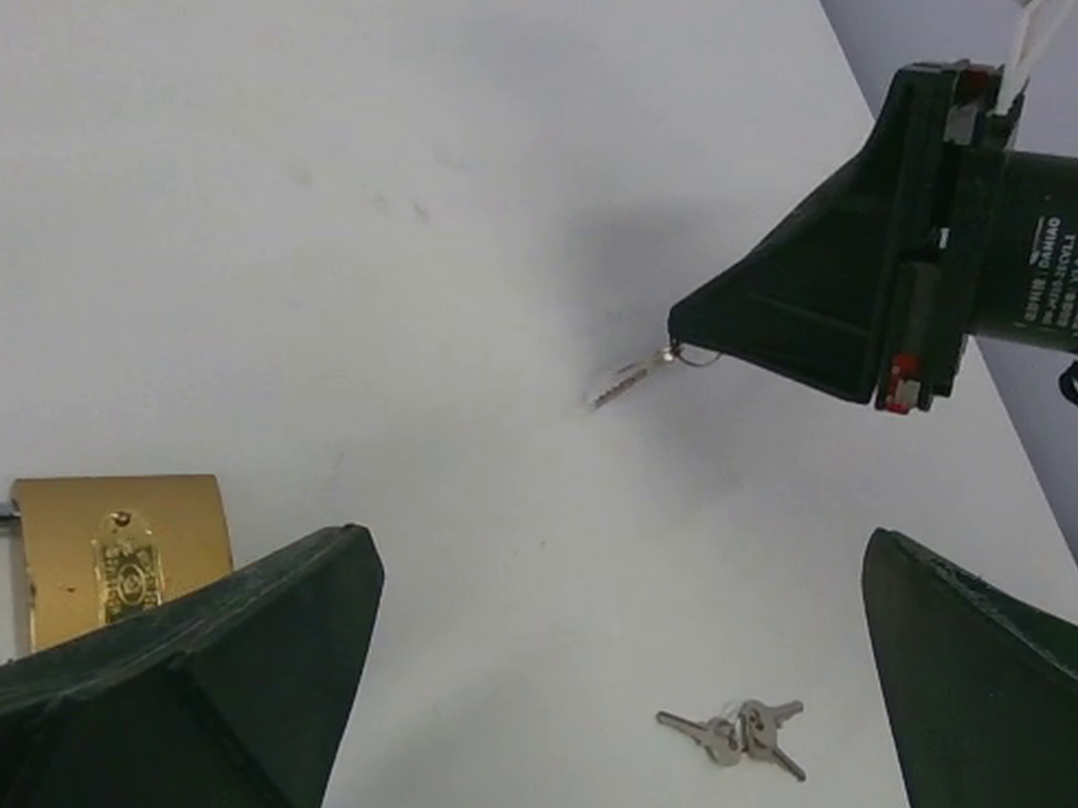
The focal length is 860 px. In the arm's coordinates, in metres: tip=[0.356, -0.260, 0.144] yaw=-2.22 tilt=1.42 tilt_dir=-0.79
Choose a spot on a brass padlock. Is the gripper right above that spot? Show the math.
Brass padlock: pixel (115, 547)
Going straight down, the gripper lands at: (292, 666)
Error right in the image ≈ -0.054 m
Error up in the image ≈ 0.017 m
Image right, in the arm's axes = (cos(yaw), sin(yaw)) = (cos(-2.22), sin(-2.22)) = (-0.605, -0.797)
Image up, in the arm's axes = (-sin(yaw), cos(yaw)) = (0.797, -0.605)
Move = error right * image right + error up * image up = -0.054 * (-0.605, -0.797) + 0.017 * (0.797, -0.605) = (0.046, 0.033) m
Target = tip + move = (0.356, -0.260) + (0.046, 0.033) = (0.402, -0.227) m
Length of the move = sqrt(0.046^2 + 0.033^2) = 0.057 m
Lined up (within 0.02 m)? 0.057 >= 0.02, so no
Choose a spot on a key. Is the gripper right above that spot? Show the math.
Key: pixel (714, 736)
Going straight down, the gripper lands at: (292, 666)
Error right in the image ≈ 0.171 m
Error up in the image ≈ 0.001 m
Image right, in the arm's axes = (cos(yaw), sin(yaw)) = (cos(-2.22), sin(-2.22)) = (-0.605, -0.797)
Image up, in the arm's axes = (-sin(yaw), cos(yaw)) = (0.797, -0.605)
Move = error right * image right + error up * image up = 0.171 * (-0.605, -0.797) + 0.001 * (0.797, -0.605) = (-0.103, -0.137) m
Target = tip + move = (0.356, -0.260) + (-0.103, -0.137) = (0.253, -0.397) m
Length of the move = sqrt((-0.103)^2 + (-0.137)^2) = 0.171 m
Lined up (within 0.02 m)? 0.171 >= 0.02, so no
